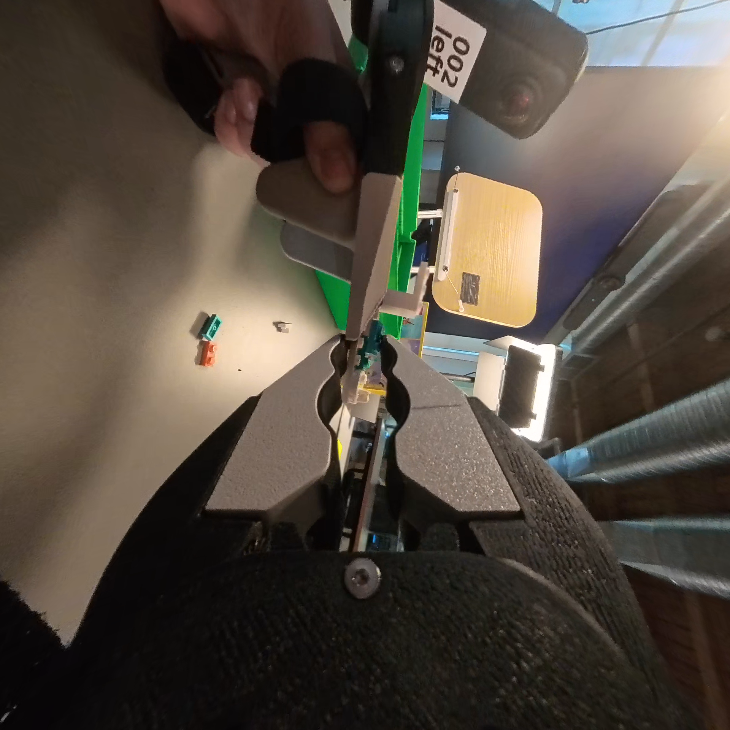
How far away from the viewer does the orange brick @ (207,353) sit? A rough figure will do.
19 centimetres
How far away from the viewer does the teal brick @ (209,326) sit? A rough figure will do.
19 centimetres
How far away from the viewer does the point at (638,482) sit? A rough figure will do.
316 centimetres
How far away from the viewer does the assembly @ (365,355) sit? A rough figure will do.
14 centimetres
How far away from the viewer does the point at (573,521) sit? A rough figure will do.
6 centimetres
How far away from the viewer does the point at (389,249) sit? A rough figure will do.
13 centimetres
